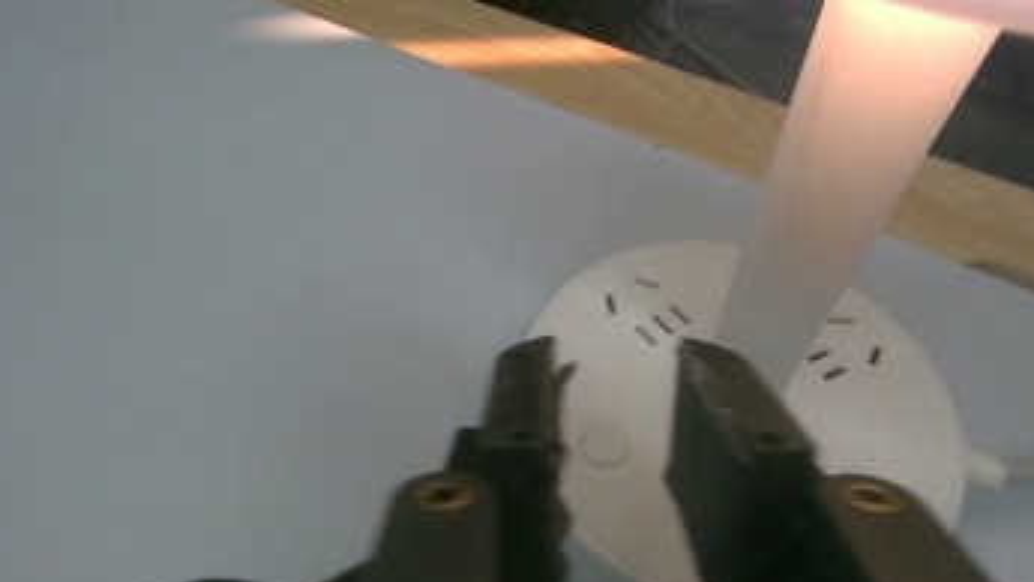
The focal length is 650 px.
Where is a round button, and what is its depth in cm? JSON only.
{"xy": [600, 442], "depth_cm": 15.8}
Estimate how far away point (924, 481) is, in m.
0.15
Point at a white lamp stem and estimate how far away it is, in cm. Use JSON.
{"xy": [894, 61], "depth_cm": 8.9}
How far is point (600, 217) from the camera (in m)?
0.25
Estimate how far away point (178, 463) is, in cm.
18.2
